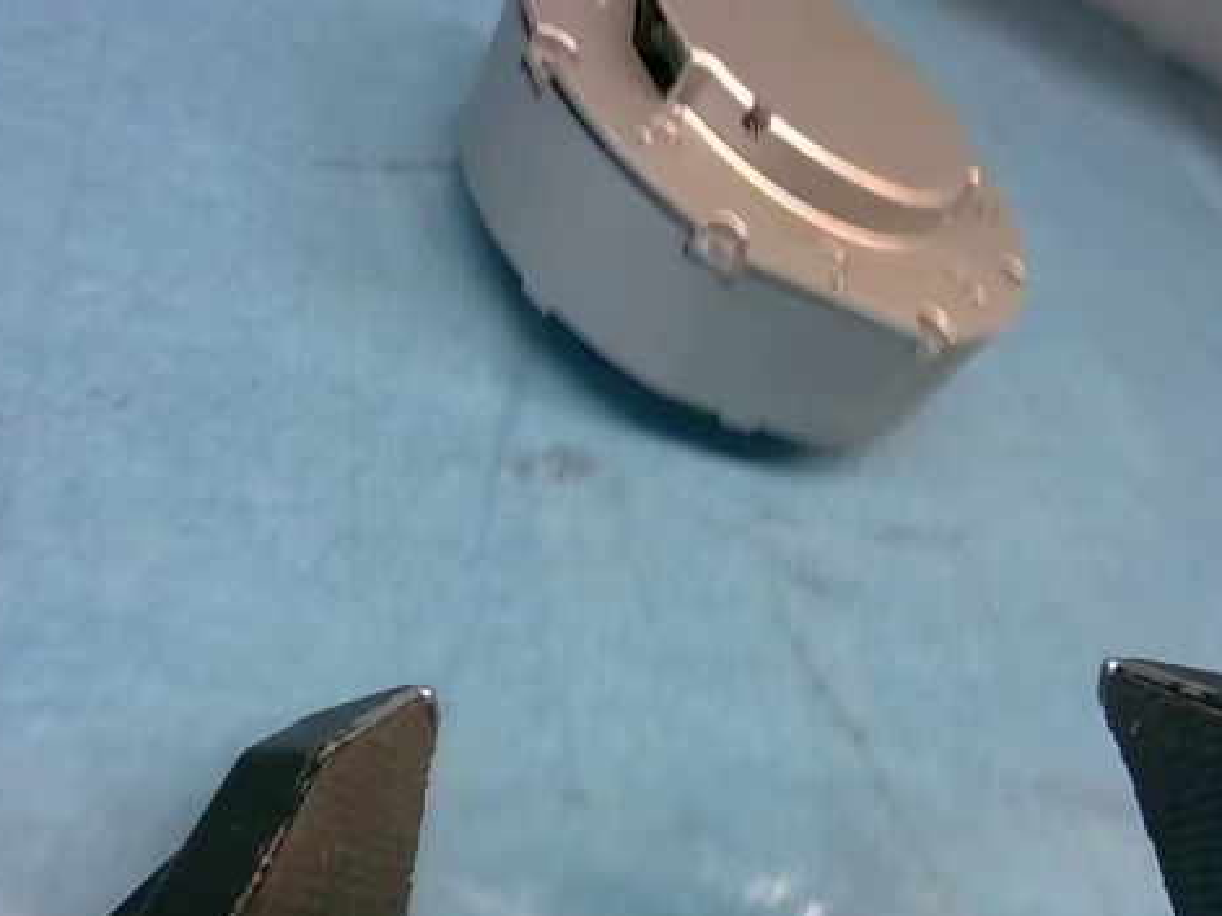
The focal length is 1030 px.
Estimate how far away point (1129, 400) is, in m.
0.28
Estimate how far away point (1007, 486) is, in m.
0.22
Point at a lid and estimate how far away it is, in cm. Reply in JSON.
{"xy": [802, 99], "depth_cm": 16.0}
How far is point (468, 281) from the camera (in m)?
0.17
